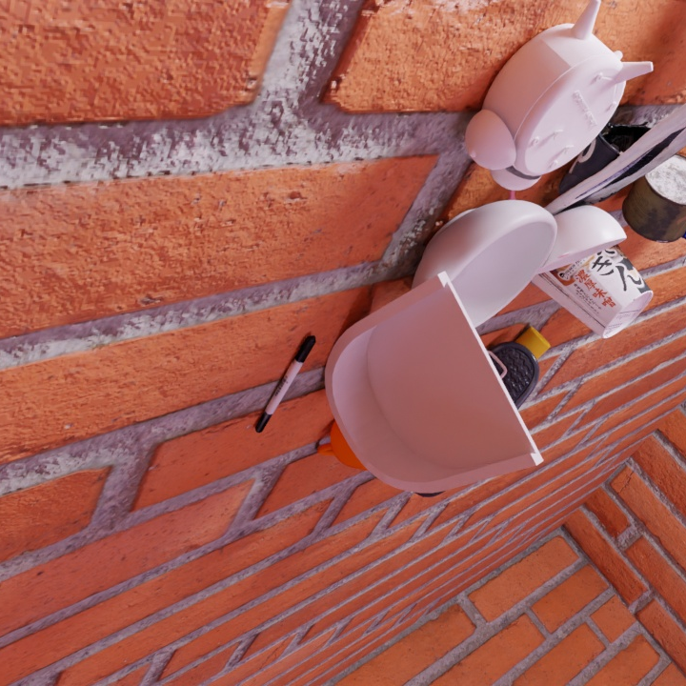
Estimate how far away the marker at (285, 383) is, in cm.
90.3
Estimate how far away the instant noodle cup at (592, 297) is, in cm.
113.2
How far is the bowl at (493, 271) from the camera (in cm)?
89.5
